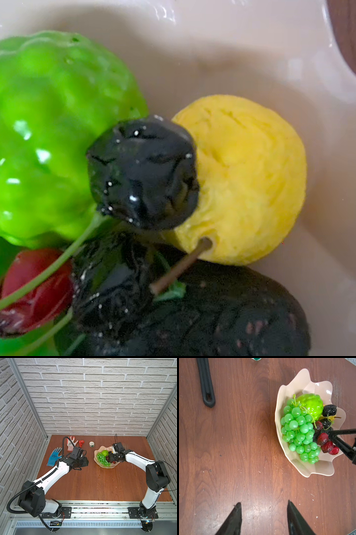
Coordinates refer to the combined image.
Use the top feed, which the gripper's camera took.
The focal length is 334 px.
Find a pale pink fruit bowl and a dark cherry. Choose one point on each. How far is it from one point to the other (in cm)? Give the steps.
Pale pink fruit bowl: at (211, 5), depth ≈ 11.9 cm
Dark cherry: at (142, 172), depth ≈ 7.6 cm
Offset across the image ≈ 6.3 cm
Depth offset = 11.9 − 7.6 = 4.3 cm
Distance = √(offset across the image² + depth offset²) = √(6.3² + 4.3²) = 7.6 cm
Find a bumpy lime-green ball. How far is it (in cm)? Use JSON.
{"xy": [27, 134], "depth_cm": 9.1}
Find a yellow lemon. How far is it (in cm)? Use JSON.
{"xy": [247, 175], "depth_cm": 9.1}
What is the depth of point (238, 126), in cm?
9.7
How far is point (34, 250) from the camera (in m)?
0.10
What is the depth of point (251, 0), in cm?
11.1
